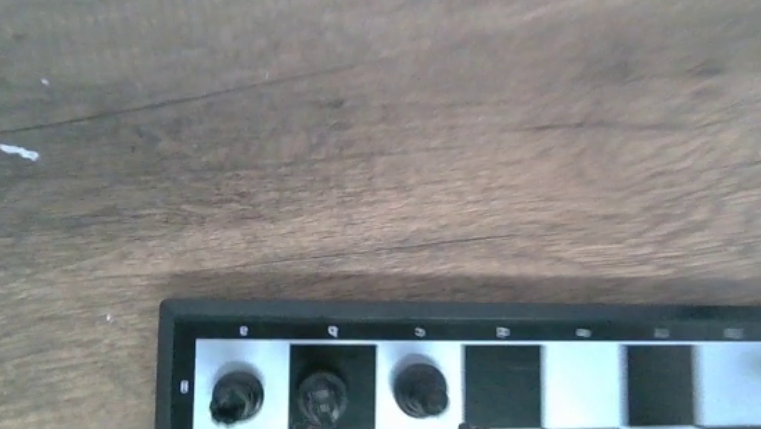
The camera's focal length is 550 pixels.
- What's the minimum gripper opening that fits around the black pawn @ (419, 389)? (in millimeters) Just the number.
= 19
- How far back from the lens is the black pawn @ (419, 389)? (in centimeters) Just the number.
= 18.8
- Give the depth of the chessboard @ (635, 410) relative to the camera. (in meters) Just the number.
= 0.208
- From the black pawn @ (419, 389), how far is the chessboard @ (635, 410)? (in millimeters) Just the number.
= 88
